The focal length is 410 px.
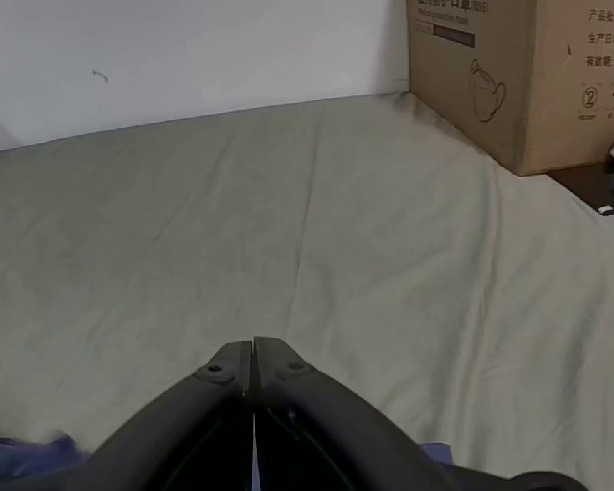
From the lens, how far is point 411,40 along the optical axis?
103.4 cm

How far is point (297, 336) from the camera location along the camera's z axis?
428 millimetres

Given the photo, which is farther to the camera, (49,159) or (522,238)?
(49,159)

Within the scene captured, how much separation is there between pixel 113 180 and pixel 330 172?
44.7 cm

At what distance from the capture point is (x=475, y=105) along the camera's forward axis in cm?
77.9

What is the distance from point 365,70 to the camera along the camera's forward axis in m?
1.102

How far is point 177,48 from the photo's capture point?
3.240 feet

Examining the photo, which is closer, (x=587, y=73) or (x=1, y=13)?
(x=587, y=73)

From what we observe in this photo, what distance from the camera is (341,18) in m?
1.003

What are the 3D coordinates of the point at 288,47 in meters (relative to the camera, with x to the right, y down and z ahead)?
(-0.044, -0.548, 1.032)

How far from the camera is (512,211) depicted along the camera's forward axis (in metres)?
0.581

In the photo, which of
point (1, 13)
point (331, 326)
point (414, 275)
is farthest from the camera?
point (1, 13)

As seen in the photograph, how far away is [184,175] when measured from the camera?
759mm

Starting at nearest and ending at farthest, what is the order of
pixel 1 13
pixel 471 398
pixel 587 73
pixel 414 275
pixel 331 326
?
pixel 471 398 < pixel 331 326 < pixel 414 275 < pixel 587 73 < pixel 1 13

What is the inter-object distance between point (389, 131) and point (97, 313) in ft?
2.300

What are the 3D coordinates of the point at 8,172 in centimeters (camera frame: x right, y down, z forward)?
(-79.3, -16.3, 86.9)

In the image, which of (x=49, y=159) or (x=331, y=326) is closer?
(x=331, y=326)

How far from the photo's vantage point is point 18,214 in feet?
2.199

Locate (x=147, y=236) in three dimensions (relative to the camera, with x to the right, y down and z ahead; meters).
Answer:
(-0.245, -0.008, 0.594)

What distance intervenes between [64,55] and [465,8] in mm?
1079

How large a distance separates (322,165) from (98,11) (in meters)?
0.788

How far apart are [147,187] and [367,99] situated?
0.670m

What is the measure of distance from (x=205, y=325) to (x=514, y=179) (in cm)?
56.2
